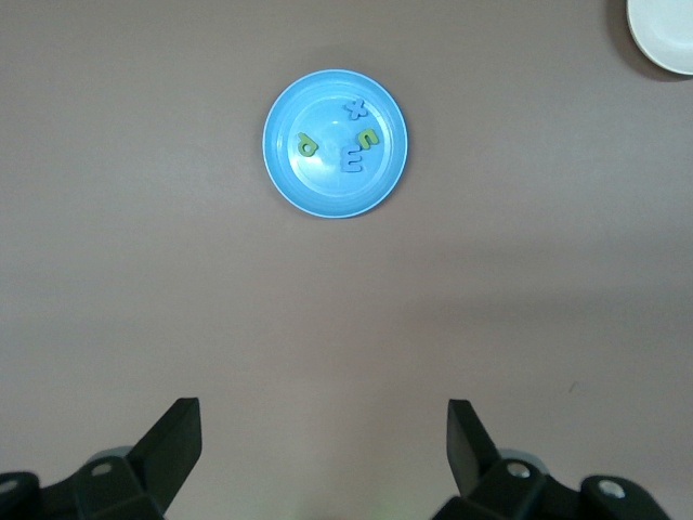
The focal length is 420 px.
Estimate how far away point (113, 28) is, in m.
0.583
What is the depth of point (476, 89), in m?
0.582
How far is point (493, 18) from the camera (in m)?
0.569
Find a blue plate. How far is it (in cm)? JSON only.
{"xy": [336, 129], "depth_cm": 59.0}
